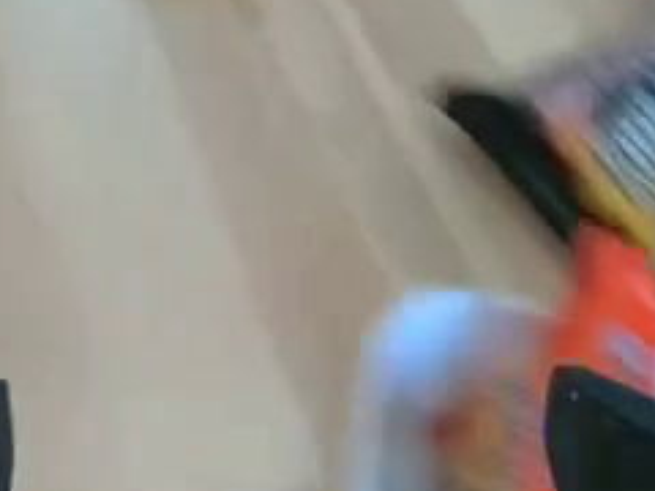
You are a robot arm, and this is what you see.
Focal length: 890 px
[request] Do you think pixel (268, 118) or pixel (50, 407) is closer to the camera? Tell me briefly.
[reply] Pretty sure it's pixel (50, 407).
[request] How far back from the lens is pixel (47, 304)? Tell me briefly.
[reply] Pixel (47, 304) sits about 322mm away.
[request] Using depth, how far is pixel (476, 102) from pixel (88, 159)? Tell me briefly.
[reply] About 156mm apart.
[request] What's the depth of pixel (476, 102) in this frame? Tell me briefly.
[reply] The depth is 362mm.
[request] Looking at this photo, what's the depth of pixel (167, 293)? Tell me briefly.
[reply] Estimated at 330mm.
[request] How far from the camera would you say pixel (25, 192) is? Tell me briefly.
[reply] It's roughly 349mm from the lens.
